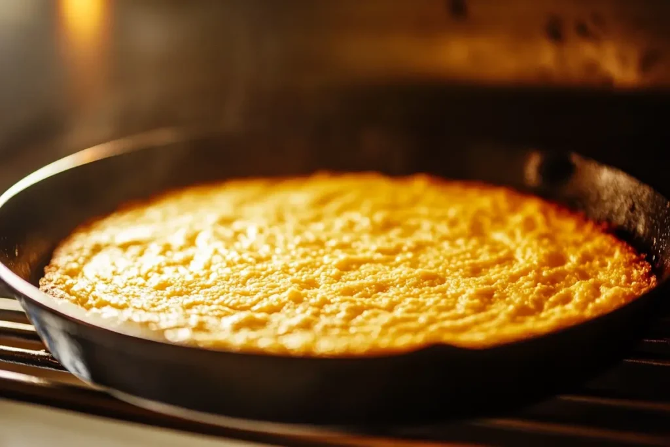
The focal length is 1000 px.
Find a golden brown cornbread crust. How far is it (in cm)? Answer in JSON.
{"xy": [344, 268], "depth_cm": 39.0}
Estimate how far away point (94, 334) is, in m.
0.299
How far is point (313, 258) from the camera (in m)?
0.399
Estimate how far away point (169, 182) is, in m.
0.486
